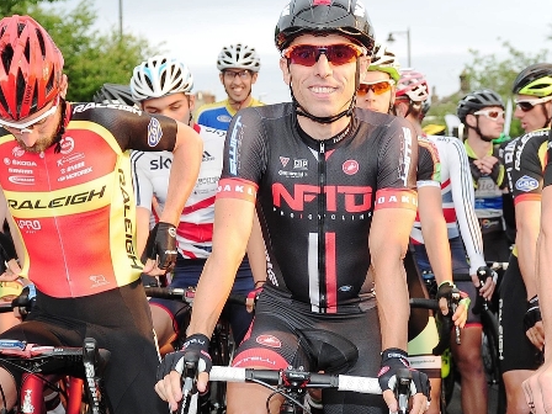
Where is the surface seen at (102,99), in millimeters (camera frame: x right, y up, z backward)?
(-1641, 1015, -8852)

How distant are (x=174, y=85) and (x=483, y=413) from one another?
3388 mm

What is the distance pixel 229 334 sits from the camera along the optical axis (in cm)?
602

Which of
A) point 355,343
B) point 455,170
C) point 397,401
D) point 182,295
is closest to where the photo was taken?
point 397,401

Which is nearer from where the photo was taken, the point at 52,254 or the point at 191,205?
the point at 52,254

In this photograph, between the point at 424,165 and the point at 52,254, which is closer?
the point at 52,254

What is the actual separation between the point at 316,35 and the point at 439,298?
1363 millimetres

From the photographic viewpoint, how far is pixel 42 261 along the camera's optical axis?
13.9ft

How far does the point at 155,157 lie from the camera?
6.75m

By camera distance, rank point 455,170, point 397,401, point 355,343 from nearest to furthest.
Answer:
point 397,401 < point 355,343 < point 455,170

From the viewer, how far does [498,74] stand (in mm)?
61121

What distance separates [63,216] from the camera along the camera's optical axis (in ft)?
13.8

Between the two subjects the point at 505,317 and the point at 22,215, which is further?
the point at 505,317

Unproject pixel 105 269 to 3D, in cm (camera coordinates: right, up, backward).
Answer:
(-78, -29, -422)

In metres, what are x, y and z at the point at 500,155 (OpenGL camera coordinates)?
(1.85, 0.42, -7.60)

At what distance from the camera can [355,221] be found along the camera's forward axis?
3.92m

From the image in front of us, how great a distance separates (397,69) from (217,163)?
1.58 meters

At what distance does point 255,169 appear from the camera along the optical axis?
3.94m

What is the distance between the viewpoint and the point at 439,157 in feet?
19.7

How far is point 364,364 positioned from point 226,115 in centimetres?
480

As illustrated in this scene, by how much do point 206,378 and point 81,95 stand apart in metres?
27.5

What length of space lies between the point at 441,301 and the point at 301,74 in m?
1.25

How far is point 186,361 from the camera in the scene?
9.99 ft
